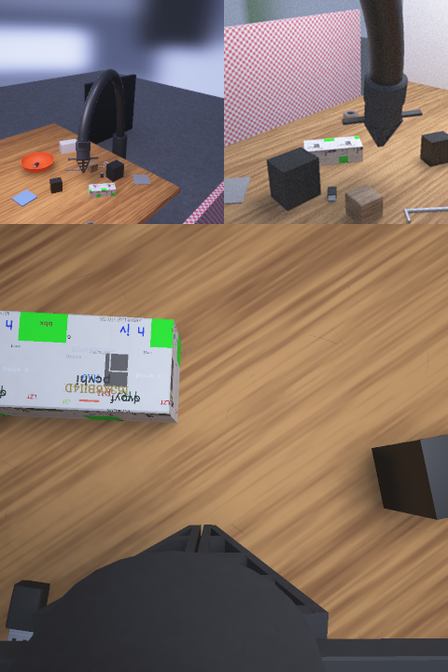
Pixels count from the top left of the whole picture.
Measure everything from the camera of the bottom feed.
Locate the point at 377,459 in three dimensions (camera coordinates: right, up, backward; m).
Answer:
(0.084, -0.006, -0.196)

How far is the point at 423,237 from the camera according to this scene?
0.688ft

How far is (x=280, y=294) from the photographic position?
0.207m

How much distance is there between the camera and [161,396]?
0.553 feet

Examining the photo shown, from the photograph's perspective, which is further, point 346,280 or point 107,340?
point 346,280

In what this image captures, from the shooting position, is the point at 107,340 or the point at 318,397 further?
the point at 318,397

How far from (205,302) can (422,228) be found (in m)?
0.136

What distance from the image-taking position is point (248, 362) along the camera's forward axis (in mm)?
204

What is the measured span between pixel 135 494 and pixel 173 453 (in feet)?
0.099

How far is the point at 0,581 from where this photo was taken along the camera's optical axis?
195mm

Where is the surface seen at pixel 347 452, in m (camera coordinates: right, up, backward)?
(0.069, -0.002, -0.201)

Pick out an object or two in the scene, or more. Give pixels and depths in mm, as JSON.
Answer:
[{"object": "plug", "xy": [24, 606], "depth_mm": 184}, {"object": "box", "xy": [58, 365], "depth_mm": 169}]

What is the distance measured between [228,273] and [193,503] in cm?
13.2

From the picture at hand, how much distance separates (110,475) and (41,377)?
0.060 meters

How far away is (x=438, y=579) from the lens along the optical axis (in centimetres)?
19.6

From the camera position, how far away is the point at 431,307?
207 millimetres

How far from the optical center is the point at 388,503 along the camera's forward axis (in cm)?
19.2
